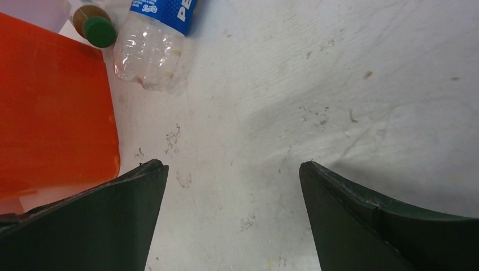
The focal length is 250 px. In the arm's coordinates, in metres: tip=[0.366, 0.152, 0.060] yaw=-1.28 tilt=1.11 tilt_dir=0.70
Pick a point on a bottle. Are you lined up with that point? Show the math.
Bottle: pixel (153, 31)
Spot straight below the gripper: (277, 163)
Gap right in the image: about -0.107 m
Gap up in the image: about 0.125 m
Image right, in the arm's axes = (cos(yaw), sin(yaw)) = (cos(-1.28), sin(-1.28)) = (0.287, -0.958)
Image up, in the arm's axes = (-sin(yaw), cos(yaw)) = (0.958, 0.287)
Move = gap right * image right + gap up * image up = -0.107 * (0.287, -0.958) + 0.125 * (0.958, 0.287) = (0.089, 0.138) m
New position = tip + move = (0.366, 0.152) + (0.089, 0.138) = (0.455, 0.290) m
Distance to move = sqrt(0.089^2 + 0.138^2) = 0.164 m
Lined up (within 0.02 m)? 0.164 >= 0.02, so no
